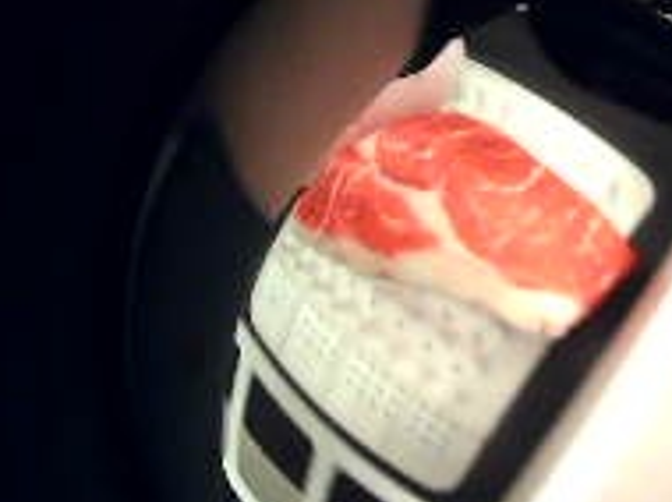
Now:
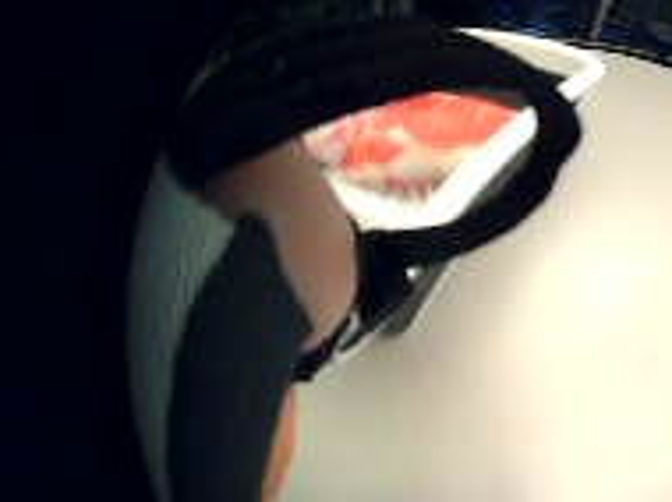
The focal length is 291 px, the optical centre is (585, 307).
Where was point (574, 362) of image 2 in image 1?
[632, 471]
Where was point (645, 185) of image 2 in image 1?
out of view
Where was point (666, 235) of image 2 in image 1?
out of view
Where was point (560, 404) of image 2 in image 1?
out of view
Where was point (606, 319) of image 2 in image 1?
out of view
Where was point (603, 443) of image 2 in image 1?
out of view
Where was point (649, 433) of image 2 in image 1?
out of view
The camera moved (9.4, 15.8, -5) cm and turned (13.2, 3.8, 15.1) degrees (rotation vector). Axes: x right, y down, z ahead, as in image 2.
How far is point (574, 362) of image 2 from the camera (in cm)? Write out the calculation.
Same point in image 1: (632, 471)
Lens distortion: too large to triangulate
Depth ≈ 27.9 cm
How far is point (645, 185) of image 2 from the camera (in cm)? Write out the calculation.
Same point in image 1: out of view, so can't triangulate
Depth ≈ 37.2 cm
